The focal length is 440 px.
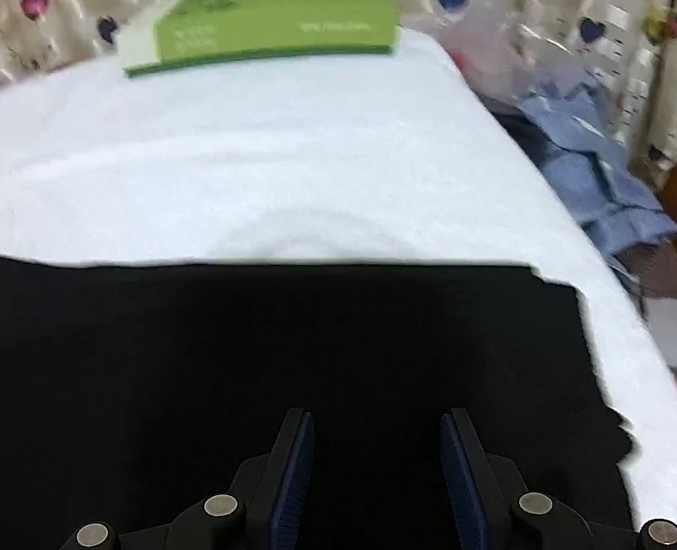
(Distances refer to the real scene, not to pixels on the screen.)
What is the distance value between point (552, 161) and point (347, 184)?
1.040 ft

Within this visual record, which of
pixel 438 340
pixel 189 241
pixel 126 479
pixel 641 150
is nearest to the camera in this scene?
pixel 126 479

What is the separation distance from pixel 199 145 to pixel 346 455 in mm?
196

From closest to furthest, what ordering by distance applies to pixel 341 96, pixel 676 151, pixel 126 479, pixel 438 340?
pixel 126 479 → pixel 438 340 → pixel 341 96 → pixel 676 151

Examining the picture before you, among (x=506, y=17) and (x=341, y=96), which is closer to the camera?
(x=341, y=96)

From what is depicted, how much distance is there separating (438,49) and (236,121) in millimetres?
217

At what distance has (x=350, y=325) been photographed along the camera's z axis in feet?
0.497

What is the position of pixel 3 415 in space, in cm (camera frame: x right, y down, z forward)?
(-12.9, 4.9, 12.4)

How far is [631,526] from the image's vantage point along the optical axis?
0.327 ft

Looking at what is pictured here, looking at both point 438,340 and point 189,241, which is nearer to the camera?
point 438,340

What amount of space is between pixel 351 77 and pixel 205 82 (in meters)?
0.112

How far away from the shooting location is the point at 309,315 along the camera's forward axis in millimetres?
154

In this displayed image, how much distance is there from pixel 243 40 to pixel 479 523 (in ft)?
1.186

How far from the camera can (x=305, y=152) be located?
0.768 feet

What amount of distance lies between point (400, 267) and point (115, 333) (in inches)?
4.41

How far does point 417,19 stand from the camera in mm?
521

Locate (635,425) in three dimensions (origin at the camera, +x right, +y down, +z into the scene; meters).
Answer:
(0.109, 0.053, 0.128)

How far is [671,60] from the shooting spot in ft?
1.585

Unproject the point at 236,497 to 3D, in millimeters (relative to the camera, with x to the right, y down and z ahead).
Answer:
(-21, 43, 76)

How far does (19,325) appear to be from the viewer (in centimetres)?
14.9

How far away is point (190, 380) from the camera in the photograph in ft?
0.451

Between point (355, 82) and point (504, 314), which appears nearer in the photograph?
point (504, 314)

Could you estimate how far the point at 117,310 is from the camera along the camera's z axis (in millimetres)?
154
